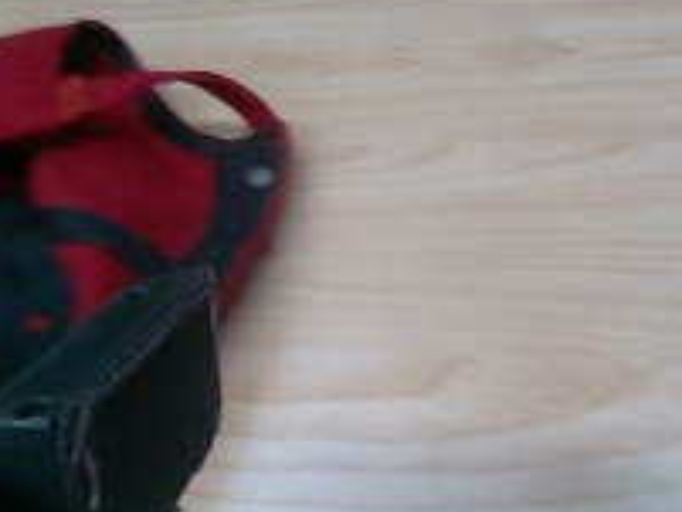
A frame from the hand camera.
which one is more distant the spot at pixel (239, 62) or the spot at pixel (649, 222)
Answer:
Between the spot at pixel (239, 62) and the spot at pixel (649, 222), the one lying at greater depth is the spot at pixel (239, 62).
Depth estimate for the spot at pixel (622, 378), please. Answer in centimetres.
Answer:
The camera depth at the spot at pixel (622, 378) is 19.6 centimeters.
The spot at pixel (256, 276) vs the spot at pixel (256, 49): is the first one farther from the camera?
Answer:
no
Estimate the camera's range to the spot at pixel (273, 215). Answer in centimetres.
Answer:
From the viewpoint of this photo, the spot at pixel (273, 215) is 26.4 centimeters away.
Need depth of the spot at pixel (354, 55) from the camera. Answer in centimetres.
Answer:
The camera sees the spot at pixel (354, 55) at a depth of 33.4 centimeters.
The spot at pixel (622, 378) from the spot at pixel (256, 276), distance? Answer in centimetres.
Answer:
The direct distance between the spot at pixel (622, 378) and the spot at pixel (256, 276) works out to 12.4 centimeters.
